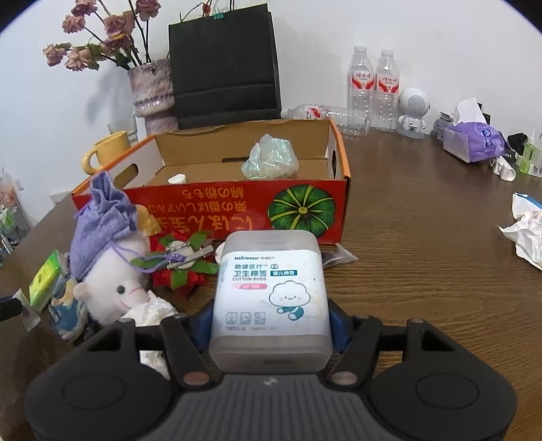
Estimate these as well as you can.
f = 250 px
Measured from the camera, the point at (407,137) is 53.3 centimeters away.
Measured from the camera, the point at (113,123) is 53.6 centimeters away.
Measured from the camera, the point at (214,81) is 48.8 centimeters away.
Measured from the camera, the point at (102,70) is 55.5 centimeters away.
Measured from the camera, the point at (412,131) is 53.7 centimeters away.
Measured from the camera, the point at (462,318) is 16.0 centimeters away.
